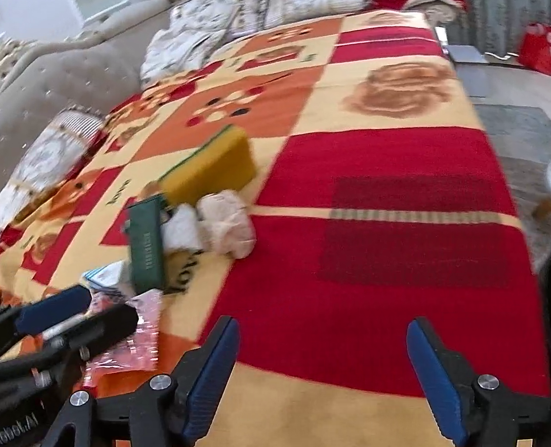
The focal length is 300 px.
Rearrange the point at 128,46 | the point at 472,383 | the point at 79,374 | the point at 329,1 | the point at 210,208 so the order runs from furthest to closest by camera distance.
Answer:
the point at 128,46
the point at 329,1
the point at 210,208
the point at 79,374
the point at 472,383

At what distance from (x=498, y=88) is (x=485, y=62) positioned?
0.810 feet

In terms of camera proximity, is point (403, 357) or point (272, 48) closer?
point (403, 357)

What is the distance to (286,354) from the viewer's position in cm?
18.4

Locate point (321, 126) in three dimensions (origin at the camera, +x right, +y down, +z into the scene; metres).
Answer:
(0.054, -0.121, 0.356)

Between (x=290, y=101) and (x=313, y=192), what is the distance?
0.225 meters

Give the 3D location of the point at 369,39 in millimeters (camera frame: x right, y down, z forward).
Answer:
(197, -428, 572)

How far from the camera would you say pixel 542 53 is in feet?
3.540

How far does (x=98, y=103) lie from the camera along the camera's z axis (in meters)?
1.256

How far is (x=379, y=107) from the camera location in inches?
13.67

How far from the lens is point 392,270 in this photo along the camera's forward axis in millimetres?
197

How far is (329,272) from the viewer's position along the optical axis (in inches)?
8.45

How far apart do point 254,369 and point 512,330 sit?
0.561 feet

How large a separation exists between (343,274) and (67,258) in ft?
1.369

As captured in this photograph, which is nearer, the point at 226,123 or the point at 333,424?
the point at 333,424

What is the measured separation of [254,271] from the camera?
239 millimetres

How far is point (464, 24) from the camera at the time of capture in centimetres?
136.5

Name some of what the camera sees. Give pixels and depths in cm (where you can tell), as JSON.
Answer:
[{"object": "green box", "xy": [147, 247], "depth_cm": 25.4}, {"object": "pink wrapper", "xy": [141, 333]}, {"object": "padded headboard", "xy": [24, 104]}, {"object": "yellow sponge", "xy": [214, 169], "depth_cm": 27.9}]
